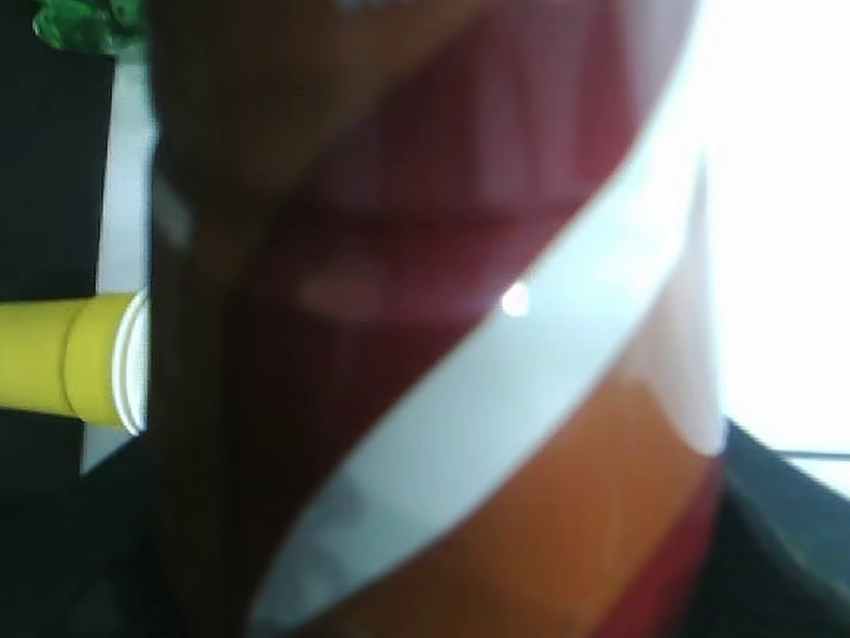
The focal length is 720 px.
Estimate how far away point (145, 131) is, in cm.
47.2
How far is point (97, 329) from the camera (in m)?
0.341
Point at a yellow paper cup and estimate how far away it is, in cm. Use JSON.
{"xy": [68, 358], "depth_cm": 34.2}
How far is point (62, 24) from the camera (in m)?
0.405
